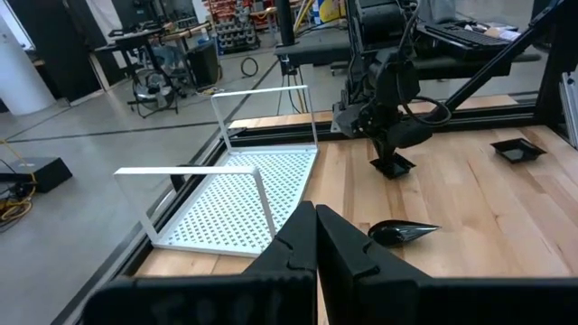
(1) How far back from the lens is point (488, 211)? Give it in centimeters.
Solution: 43.2 cm
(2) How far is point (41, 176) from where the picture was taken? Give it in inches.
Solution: 103.4 in
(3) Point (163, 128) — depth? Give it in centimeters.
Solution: 350.6 cm
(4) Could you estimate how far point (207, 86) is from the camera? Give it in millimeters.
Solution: 4432 mm
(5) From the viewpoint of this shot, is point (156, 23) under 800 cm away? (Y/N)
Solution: Y
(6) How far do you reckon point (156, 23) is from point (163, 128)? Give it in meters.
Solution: 1.355 m
